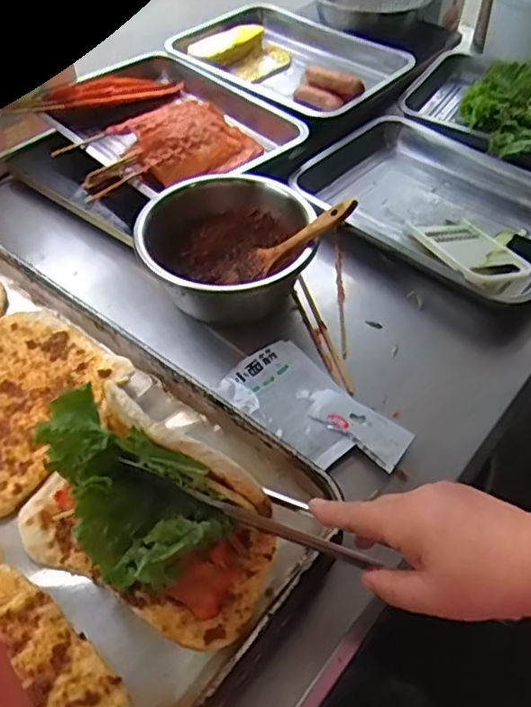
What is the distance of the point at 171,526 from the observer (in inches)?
16.61

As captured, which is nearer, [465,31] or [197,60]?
[197,60]

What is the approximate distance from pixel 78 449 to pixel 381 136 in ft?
2.245

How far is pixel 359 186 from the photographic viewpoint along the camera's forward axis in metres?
0.860

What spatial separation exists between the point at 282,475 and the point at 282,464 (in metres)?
0.016

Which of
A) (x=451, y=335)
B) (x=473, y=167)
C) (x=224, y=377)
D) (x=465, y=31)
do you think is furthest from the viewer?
(x=465, y=31)

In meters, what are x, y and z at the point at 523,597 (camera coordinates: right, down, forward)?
(0.136, 0.128, 0.318)

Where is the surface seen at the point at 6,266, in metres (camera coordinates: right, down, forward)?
(-0.281, -0.095, 0.661)

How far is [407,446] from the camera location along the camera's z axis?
57.5cm

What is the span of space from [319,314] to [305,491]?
0.257m

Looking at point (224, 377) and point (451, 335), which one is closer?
point (224, 377)

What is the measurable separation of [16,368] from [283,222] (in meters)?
0.340

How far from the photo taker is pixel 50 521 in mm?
471

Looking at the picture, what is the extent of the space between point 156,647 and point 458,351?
459 millimetres

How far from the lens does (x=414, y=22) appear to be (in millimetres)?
1085

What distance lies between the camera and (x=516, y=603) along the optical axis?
320 mm

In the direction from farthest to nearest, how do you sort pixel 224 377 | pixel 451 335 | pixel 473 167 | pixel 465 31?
pixel 465 31 → pixel 473 167 → pixel 451 335 → pixel 224 377

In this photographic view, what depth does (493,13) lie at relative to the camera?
1.041 m

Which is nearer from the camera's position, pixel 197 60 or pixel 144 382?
pixel 144 382

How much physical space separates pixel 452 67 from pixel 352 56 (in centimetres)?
18.1

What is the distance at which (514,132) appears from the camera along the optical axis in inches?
34.67

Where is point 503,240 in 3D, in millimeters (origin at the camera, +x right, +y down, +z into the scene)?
(296, -140, 753)

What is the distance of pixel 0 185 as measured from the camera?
85.3 cm
